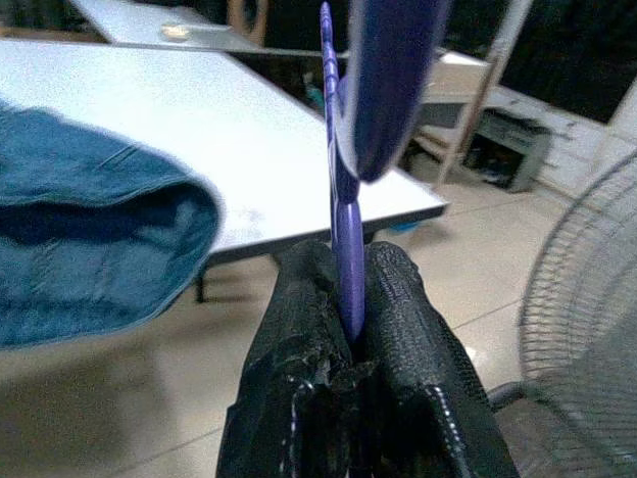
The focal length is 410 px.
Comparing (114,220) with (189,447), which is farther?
(189,447)

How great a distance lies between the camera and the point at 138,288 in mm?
272

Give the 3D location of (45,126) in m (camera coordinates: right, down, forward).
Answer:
(-0.211, -0.087, 0.312)

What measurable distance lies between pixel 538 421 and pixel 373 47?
25.17 inches

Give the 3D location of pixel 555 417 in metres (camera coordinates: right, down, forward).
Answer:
(0.324, 0.243, 0.564)

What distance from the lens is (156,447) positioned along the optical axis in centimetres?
84.7

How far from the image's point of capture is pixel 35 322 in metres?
0.236

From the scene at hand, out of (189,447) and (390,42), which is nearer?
(390,42)

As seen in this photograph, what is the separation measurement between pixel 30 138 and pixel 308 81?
97.3cm

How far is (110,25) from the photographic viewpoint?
910 millimetres

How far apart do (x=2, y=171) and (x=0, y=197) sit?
0.022 m

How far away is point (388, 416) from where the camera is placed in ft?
0.192

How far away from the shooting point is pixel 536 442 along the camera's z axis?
0.537 meters

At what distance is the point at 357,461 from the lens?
2.40 inches

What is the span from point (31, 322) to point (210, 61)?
2.344ft

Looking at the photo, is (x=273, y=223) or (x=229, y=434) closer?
(x=229, y=434)

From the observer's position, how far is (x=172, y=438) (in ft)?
2.840
